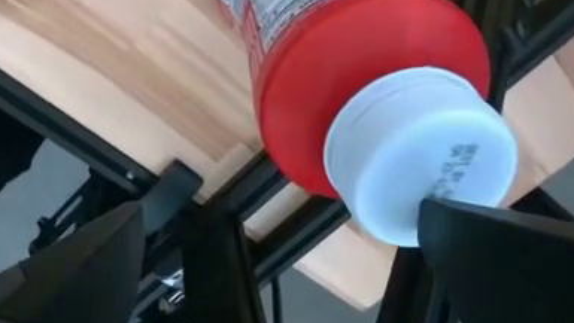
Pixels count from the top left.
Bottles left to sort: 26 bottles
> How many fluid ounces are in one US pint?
There are 16 US fluid ounces in one US pint.
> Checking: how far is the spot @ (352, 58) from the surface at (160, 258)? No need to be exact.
242 millimetres
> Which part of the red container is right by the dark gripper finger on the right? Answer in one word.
Cap
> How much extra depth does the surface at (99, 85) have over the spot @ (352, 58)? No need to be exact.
140 millimetres
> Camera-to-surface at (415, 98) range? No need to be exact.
107 millimetres
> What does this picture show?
A red container with a white cap is seen close up near dark gripper fingers, with light wooden boards and black bars behind it.
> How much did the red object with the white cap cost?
The photo doesn't show its price, so I can't tell.
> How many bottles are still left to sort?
26 bottles
